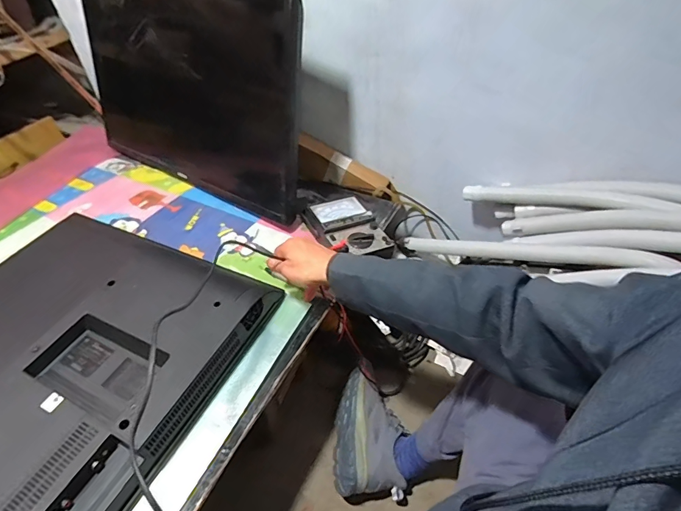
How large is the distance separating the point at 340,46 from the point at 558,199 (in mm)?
495

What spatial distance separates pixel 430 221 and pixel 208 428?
666mm

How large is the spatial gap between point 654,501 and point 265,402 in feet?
1.584

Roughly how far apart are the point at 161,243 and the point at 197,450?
42.4 centimetres

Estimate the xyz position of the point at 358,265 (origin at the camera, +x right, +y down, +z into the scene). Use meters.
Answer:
(0.022, 0.013, 0.533)

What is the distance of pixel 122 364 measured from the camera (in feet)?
1.931

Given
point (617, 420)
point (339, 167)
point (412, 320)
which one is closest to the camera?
point (617, 420)

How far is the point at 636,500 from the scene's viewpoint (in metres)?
0.203

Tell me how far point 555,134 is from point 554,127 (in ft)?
0.056

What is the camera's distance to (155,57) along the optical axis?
4.008 ft

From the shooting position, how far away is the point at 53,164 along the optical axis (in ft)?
3.599

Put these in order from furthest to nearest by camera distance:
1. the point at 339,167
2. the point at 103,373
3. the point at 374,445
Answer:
the point at 339,167 → the point at 374,445 → the point at 103,373

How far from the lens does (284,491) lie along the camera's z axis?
2.536 feet

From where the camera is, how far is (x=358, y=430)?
73.9 cm

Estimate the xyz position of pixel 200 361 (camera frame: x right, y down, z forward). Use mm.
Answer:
(-200, 150, 585)

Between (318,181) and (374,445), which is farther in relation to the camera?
(318,181)

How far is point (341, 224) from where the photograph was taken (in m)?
0.767

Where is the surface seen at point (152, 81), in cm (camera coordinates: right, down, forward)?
(-58.4, -53.9, 126.4)

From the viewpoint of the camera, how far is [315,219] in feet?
2.582

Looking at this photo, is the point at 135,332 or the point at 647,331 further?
the point at 135,332

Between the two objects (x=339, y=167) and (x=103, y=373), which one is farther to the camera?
(x=339, y=167)

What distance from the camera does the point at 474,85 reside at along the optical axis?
2.548 feet

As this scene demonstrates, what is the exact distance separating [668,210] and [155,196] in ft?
3.212
